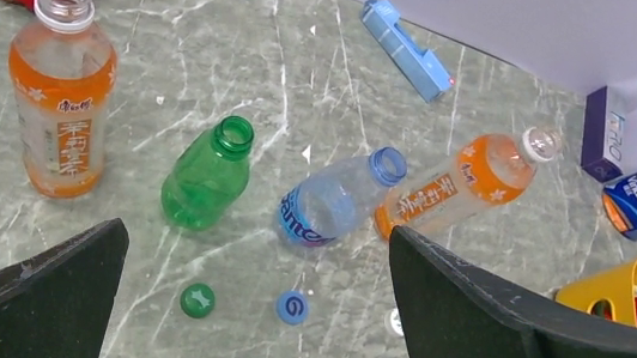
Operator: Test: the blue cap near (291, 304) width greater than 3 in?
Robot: no
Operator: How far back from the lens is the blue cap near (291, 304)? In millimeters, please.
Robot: 461 mm
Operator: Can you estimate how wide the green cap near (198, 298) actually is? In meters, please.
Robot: 0.030 m
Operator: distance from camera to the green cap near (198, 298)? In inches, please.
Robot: 16.6 in
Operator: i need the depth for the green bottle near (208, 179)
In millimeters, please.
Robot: 363 mm
